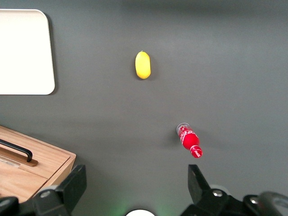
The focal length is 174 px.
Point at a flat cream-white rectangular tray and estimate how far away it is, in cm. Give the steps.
Location: (22, 52)
Edges: (27, 9), (27, 94)
Span in the image = 94 − 9 = 85 px
Physical span ≈ 27.2 cm
Distance from the camera = focal length × physical span / span in the image = 174 × 27.2 / 85 = 55.7 cm
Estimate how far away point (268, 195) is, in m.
0.158
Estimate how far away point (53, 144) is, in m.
0.636
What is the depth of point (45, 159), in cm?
55.5
